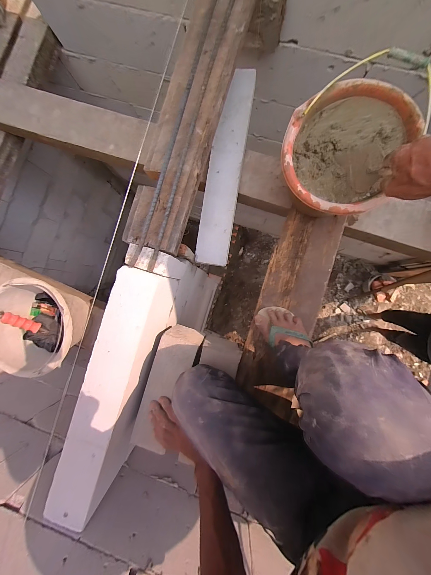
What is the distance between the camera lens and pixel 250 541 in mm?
563

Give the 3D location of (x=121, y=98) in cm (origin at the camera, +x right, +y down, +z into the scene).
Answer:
(-47.0, -94.8, 105.5)

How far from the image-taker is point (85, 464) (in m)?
0.462

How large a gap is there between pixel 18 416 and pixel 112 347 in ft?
1.800

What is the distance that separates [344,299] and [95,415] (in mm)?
2435

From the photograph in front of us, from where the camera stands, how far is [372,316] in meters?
2.093

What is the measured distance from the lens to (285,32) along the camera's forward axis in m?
0.610

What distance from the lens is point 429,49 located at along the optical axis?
54.9 centimetres

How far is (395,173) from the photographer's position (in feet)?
1.094

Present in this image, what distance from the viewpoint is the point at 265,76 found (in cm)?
74.2

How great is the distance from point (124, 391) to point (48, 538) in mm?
334

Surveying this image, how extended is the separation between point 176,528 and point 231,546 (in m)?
0.263

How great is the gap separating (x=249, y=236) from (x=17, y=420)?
7.208 ft

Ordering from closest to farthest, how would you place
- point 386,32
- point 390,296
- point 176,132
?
point 176,132, point 386,32, point 390,296

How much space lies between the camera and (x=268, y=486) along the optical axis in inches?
14.12

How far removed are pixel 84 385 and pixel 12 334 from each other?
34.8 cm

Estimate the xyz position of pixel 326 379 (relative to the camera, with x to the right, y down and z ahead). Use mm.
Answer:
(102, 84, 191)

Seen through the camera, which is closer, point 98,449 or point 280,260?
point 98,449

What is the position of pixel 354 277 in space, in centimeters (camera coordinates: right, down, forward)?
(146.9, -10.0, 221.5)

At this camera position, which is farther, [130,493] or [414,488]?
[130,493]

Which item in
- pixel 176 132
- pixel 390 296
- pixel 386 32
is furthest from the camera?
pixel 390 296

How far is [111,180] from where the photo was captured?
80.17 inches

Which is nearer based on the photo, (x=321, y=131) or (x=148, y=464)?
(x=321, y=131)
